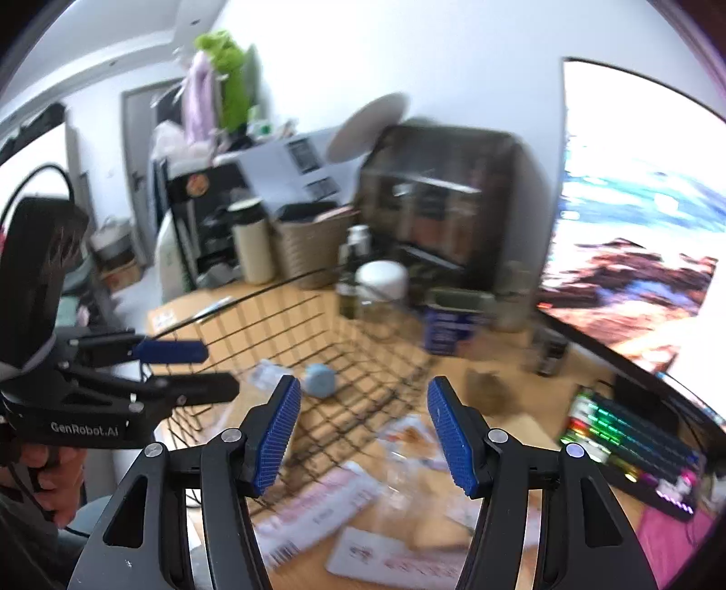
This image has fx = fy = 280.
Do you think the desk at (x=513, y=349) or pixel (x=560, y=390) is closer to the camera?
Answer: pixel (x=560, y=390)
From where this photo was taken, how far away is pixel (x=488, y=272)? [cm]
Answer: ~44.9 cm
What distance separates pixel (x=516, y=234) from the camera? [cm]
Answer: ~43.2 cm
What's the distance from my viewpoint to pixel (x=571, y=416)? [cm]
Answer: ~25.9 cm
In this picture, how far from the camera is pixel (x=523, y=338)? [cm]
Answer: ~42.7 cm
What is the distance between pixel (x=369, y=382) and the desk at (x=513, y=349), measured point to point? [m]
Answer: ~0.244 m
